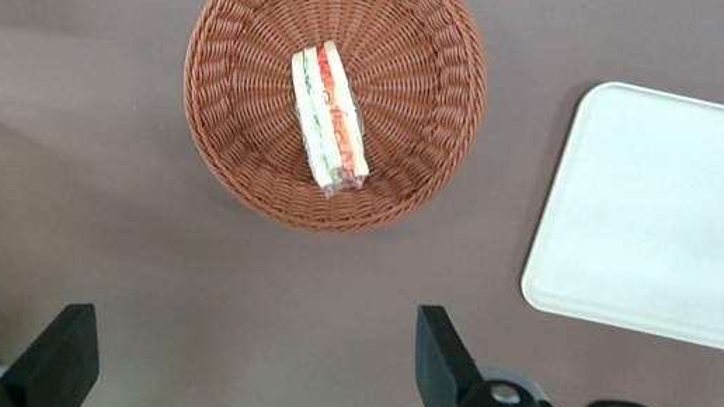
Is the gripper currently to the right of the wrapped sandwich located at 329,117, so that it must move left?
(A) Yes (B) No
Answer: (B) No
Is the gripper currently to the right of the wicker basket located at 423,62, so that it must move left?
(A) No (B) Yes
Answer: (A) No
How far forward along the gripper's pointing direction does the wicker basket located at 423,62 sit relative to the gripper's fingertips?
(A) 243mm (B) 411mm (C) 1176mm (D) 695mm
Answer: (B) 411mm
Suppose you drive the end effector forward by 490mm. Would you still come up short of the wrapped sandwich located at 329,117?
(A) No (B) Yes
Answer: (A) No
Tell me whether the hand should shift up or down, as the wrist camera sees it, to point at the wicker basket located at 423,62.
(A) down (B) up
Answer: (B) up
